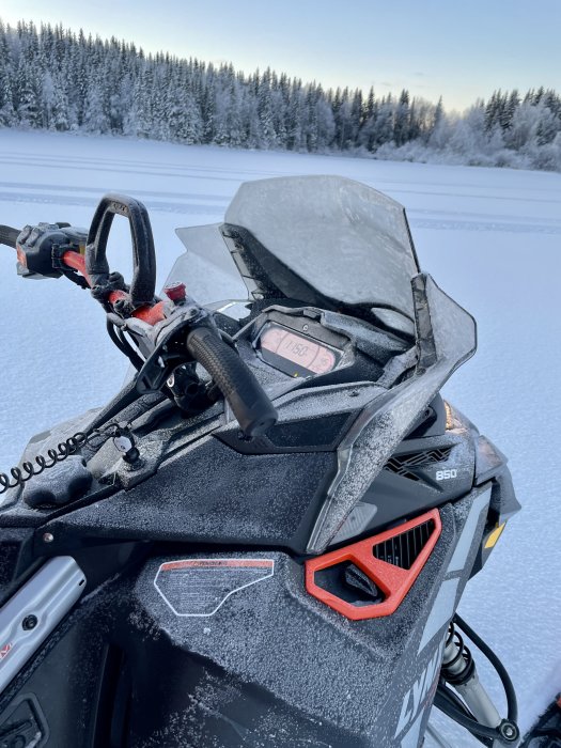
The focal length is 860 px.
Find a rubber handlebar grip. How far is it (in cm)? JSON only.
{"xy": [233, 380], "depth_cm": 86.2}
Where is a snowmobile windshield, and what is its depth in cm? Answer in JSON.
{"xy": [314, 240], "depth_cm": 137.9}
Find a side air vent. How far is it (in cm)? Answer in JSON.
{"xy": [374, 569], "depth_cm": 102.4}
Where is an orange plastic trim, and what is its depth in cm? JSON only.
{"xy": [374, 571], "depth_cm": 102.2}
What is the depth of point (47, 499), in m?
1.01
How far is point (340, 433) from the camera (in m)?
1.03
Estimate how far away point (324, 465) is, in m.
1.01
